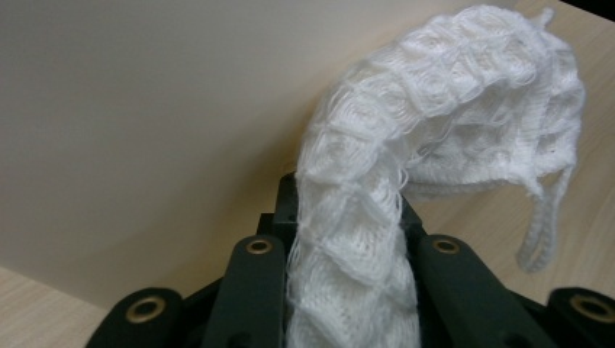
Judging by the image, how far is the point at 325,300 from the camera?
0.07m

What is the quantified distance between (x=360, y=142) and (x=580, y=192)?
8.47 inches

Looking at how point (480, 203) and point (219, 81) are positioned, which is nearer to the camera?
point (219, 81)

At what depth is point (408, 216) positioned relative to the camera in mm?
86

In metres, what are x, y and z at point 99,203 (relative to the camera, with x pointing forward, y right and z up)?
(0.080, -0.053, -0.008)

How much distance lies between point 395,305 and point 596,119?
0.952 ft

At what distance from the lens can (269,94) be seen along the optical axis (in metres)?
0.09

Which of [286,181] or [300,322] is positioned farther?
[286,181]

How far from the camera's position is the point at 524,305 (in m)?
0.07

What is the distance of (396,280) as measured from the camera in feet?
0.22

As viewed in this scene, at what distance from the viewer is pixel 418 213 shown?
0.19 m

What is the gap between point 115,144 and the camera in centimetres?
7.2

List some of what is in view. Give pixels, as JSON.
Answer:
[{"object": "cloth", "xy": [406, 167]}]

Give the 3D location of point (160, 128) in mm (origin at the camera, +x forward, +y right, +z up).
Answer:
(75, -35, 11)

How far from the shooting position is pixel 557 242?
18.4 centimetres

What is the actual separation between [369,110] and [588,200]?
8.33 inches
